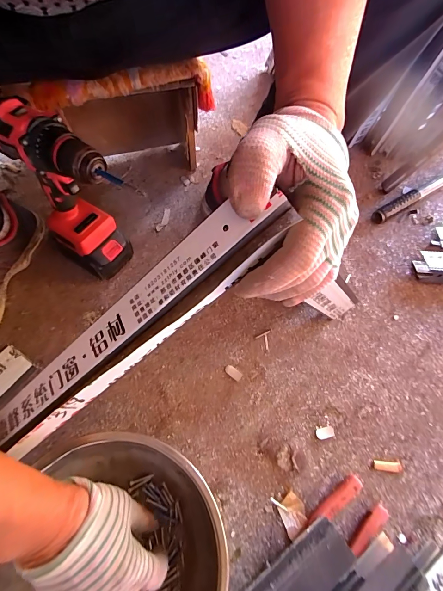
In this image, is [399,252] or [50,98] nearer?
[50,98]

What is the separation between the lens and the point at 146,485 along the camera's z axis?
1.252ft

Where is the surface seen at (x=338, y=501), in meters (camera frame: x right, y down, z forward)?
(0.142, 0.250, 0.376)

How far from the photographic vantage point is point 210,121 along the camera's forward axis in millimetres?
718

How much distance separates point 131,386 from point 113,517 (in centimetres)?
17.5

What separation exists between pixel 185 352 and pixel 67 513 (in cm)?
24.3

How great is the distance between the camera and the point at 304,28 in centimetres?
22.8

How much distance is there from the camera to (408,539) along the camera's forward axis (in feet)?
1.217

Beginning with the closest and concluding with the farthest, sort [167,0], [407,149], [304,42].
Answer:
[304,42] < [167,0] < [407,149]

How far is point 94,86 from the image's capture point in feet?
1.419

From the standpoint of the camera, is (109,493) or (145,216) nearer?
(109,493)

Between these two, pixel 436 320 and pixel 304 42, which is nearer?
pixel 304 42

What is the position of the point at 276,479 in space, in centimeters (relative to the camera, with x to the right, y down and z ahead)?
(7.0, 23.4, 39.5)

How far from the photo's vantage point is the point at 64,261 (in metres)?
0.541

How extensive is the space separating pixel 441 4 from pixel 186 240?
0.343 meters

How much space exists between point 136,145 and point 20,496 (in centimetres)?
59.3

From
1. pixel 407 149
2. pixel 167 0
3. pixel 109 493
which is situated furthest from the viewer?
pixel 407 149

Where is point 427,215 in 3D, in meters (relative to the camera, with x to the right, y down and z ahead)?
(0.399, -0.156, 0.601)

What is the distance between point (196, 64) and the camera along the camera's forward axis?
18.09 inches

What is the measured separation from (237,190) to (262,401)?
1.114 ft

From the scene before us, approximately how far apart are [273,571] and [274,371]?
0.224 meters

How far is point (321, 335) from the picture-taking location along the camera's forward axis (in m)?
0.488

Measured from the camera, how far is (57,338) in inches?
18.57
